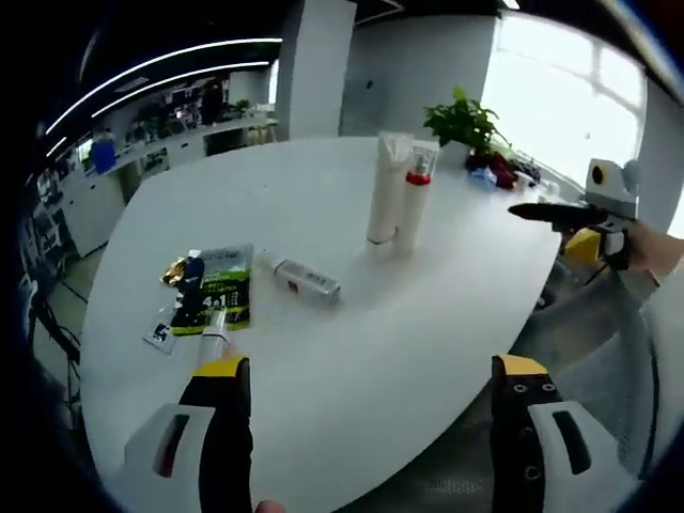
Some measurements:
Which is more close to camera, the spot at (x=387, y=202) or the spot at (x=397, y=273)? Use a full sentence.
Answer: Of the spot at (x=397, y=273) and the spot at (x=387, y=202), the one nearer the lens is the spot at (x=387, y=202).
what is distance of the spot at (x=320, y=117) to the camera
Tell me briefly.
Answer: The spot at (x=320, y=117) lies at roughly 235.3cm from the camera.
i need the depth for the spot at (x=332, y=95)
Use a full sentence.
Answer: From where the picture was taken, the spot at (x=332, y=95) is about 223.5cm away.
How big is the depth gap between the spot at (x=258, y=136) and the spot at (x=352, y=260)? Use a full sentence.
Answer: Subtracting the depth of the spot at (x=352, y=260) from that of the spot at (x=258, y=136) gives 217.6cm.
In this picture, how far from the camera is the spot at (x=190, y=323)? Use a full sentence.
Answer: Relative to the camera, the spot at (x=190, y=323) sits at a depth of 20.9cm.
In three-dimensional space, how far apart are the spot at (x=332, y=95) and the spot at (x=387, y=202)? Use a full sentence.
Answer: A straight line from the spot at (x=332, y=95) to the spot at (x=387, y=202) would be 283.3cm long.
